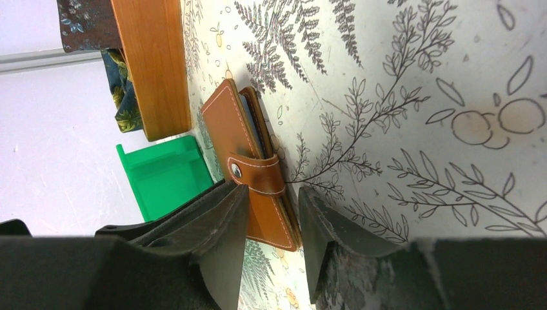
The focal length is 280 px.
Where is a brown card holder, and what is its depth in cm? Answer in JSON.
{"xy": [238, 132], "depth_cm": 16.0}
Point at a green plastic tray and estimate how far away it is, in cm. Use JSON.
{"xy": [164, 167], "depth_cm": 29.4}
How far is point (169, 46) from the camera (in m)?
0.24
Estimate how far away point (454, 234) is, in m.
0.09
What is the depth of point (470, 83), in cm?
6.8
